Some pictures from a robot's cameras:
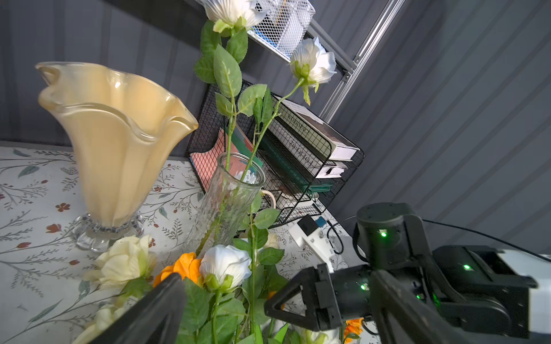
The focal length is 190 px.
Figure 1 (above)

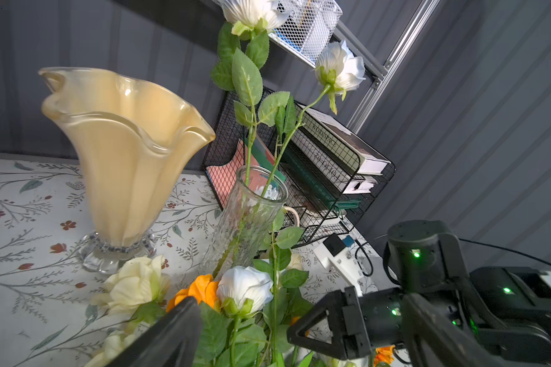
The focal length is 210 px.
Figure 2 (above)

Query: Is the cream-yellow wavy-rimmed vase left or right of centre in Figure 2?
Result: left
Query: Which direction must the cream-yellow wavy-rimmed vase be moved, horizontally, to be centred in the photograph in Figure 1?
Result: right
